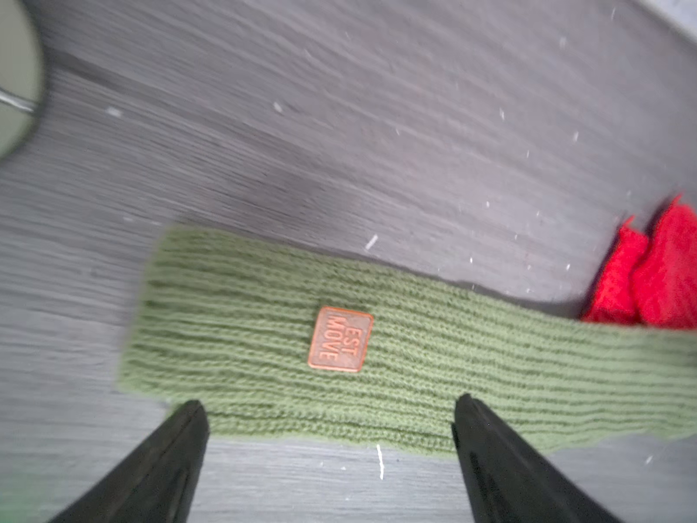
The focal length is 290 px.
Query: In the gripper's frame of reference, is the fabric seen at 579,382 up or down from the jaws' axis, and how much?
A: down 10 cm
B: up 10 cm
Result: A
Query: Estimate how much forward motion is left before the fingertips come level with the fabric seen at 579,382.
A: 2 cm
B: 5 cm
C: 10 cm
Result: C
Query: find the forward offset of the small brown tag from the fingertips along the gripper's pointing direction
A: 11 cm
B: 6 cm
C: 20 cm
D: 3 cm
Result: B
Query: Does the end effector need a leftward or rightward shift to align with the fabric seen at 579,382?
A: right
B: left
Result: A
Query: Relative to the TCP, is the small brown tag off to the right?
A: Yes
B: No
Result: A
